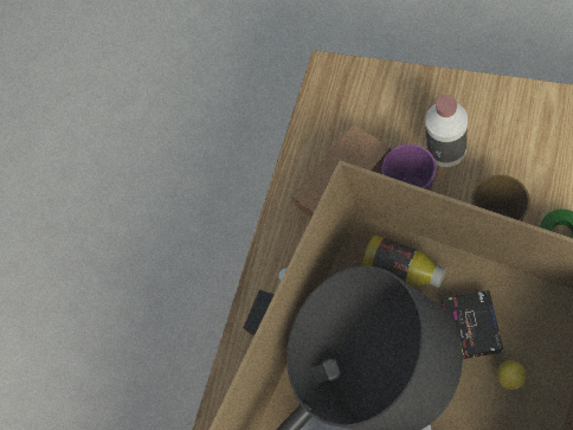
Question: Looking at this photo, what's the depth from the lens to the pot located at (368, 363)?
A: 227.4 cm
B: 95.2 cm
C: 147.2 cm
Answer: B

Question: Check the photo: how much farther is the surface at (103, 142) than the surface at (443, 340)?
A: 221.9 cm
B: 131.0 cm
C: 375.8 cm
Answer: B

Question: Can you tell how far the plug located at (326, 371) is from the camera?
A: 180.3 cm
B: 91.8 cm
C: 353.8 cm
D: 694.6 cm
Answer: B

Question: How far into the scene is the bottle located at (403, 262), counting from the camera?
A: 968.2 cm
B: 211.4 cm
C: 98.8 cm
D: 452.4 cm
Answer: C

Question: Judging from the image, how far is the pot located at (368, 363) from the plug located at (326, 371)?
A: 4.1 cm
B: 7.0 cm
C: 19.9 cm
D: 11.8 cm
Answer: B

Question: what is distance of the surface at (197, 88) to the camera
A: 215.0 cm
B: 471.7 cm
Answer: A

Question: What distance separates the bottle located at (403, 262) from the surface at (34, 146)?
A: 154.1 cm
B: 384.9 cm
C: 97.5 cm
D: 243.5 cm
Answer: A

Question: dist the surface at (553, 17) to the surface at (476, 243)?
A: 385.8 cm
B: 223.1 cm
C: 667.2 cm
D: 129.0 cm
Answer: D

